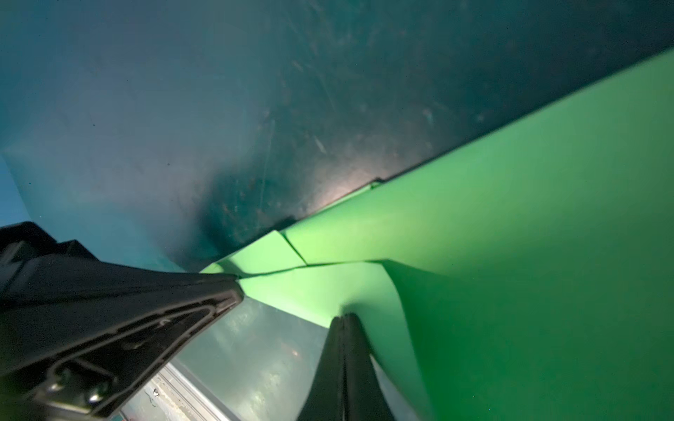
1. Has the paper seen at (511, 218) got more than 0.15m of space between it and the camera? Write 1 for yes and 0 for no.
0
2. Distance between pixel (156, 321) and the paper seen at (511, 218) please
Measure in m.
Approximately 0.135m.
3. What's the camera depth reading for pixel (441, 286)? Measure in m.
About 0.075m from the camera.
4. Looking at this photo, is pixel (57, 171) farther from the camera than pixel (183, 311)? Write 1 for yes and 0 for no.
1
